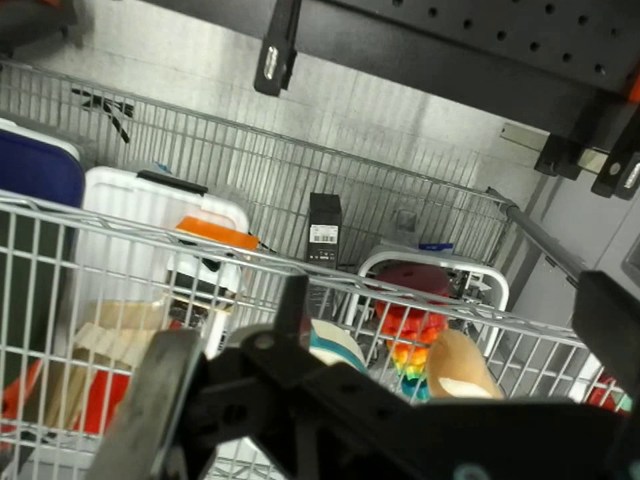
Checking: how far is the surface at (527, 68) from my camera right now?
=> I'd say 0.357 m.
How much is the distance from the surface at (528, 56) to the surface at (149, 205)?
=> It's about 0.729 m.
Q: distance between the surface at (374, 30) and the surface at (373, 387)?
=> Best guess: 0.317 m.
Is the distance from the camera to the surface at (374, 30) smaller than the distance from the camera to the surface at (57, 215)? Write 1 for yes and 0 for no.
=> 1
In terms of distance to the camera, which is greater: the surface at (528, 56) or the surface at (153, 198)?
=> Looks like the surface at (153, 198).
